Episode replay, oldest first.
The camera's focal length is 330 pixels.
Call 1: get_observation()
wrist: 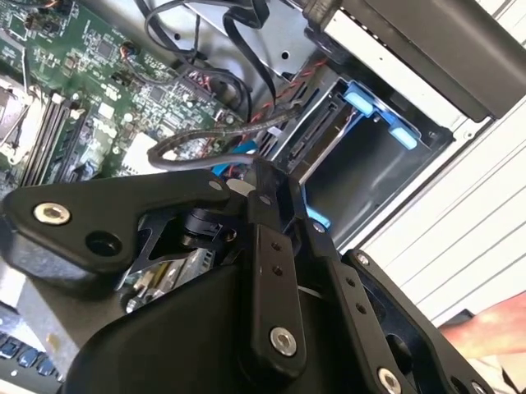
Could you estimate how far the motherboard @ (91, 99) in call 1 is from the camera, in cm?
Its depth is about 32.4 centimeters.

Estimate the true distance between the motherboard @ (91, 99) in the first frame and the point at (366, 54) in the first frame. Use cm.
My estimate is 28.2 centimeters.

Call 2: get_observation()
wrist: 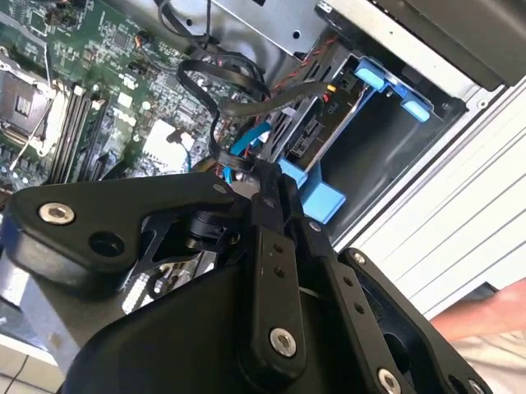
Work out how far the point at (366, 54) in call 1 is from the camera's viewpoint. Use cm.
The camera is 15.1 centimeters from the point at (366, 54) in call 1.

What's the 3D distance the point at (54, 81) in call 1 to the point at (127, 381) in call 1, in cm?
I get 35.4 centimeters.

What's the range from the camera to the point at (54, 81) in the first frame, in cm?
The point at (54, 81) in the first frame sits about 32.0 centimeters away.

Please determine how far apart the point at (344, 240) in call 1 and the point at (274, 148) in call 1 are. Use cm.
It's about 7.6 centimeters.

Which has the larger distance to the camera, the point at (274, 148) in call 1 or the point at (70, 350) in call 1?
My answer is the point at (274, 148) in call 1.

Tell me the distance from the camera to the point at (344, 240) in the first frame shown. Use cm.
It's roughly 21.2 centimeters from the lens.

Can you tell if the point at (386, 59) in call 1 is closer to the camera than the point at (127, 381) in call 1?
no

